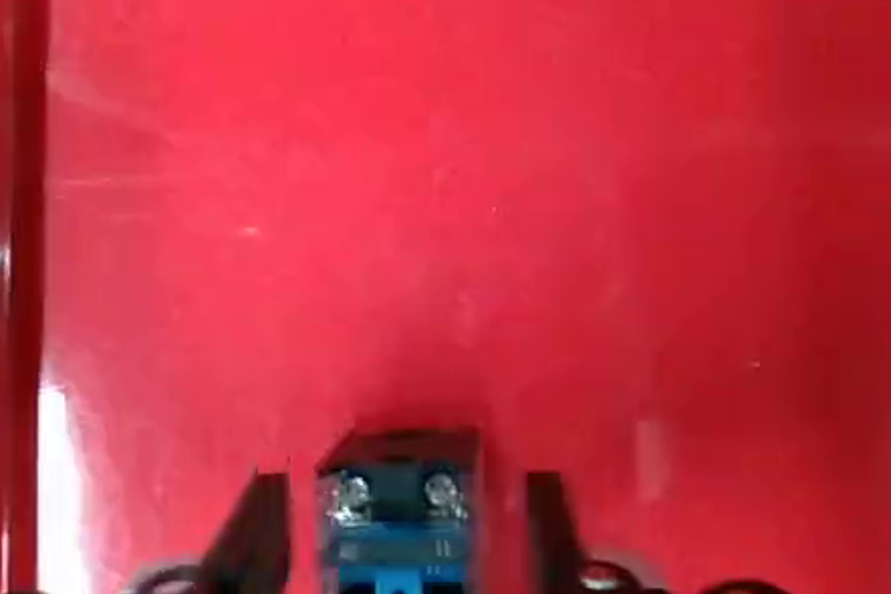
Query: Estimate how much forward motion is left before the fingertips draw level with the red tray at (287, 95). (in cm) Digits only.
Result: 3.4
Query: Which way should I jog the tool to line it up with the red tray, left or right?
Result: left
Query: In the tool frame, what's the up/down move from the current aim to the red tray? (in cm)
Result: up 8.3
